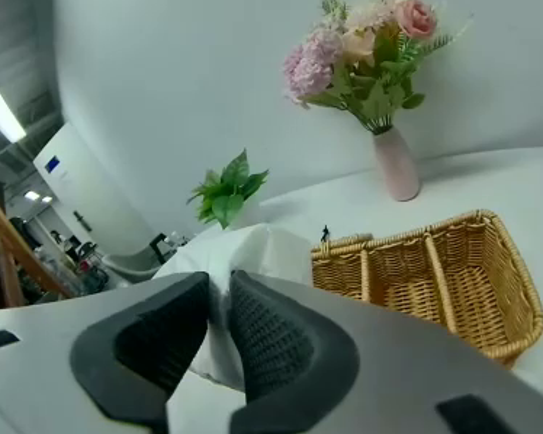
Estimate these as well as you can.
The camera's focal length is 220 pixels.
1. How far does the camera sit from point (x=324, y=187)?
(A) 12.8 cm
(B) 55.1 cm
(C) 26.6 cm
B
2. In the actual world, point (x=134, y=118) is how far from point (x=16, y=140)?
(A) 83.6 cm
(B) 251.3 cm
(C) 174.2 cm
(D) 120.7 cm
B
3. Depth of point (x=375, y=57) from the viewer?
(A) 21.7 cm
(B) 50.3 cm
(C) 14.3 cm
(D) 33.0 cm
A
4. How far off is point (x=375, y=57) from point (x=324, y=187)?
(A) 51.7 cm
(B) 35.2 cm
B
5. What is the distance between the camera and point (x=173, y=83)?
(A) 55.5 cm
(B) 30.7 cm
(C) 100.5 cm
A
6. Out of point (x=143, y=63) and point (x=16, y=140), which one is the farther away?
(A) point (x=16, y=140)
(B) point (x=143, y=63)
A
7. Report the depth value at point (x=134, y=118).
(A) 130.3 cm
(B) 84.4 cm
B
